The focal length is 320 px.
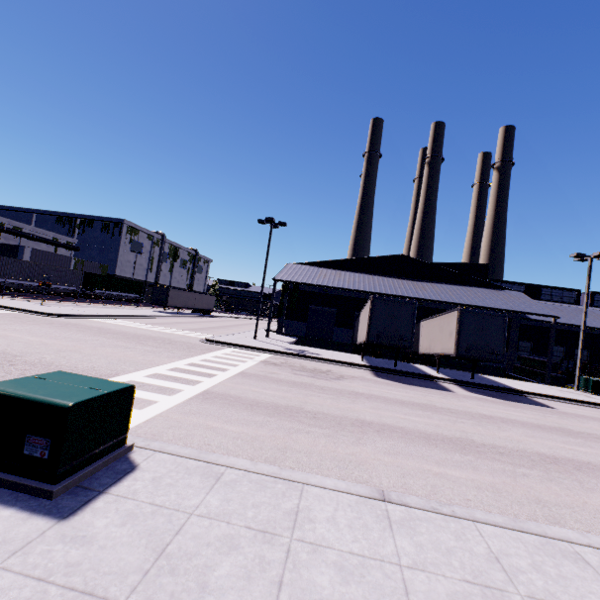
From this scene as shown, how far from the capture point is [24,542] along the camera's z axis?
3129 millimetres

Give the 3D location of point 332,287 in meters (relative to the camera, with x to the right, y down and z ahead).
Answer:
(2.90, -1.06, 28.46)

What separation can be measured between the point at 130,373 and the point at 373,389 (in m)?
9.87

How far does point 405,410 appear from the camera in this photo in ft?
37.4

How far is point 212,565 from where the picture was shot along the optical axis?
318cm

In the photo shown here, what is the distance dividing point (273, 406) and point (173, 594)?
6827mm

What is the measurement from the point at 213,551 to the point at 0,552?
196cm

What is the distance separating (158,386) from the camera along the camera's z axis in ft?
32.5

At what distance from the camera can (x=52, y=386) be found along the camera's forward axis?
174 inches

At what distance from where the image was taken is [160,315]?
124 feet

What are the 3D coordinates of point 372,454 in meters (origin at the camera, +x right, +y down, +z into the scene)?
(1.63, 3.49, 7.10)

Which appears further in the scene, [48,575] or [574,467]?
[574,467]

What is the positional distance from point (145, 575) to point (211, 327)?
3292cm

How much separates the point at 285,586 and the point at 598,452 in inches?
455

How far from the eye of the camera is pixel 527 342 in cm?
3741

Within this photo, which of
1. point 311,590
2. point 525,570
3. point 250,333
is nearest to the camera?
point 311,590

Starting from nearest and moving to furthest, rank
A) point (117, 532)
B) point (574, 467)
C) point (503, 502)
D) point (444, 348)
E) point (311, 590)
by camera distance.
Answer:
point (311, 590), point (117, 532), point (503, 502), point (574, 467), point (444, 348)

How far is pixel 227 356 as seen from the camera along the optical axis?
17.2 m

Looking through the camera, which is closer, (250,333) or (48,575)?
(48,575)

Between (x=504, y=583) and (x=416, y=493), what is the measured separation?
2.22 m

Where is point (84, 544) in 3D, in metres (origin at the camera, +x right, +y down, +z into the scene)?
(-2.19, 2.49, 3.21)

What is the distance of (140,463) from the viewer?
4.85 metres

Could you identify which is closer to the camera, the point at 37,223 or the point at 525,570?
the point at 525,570
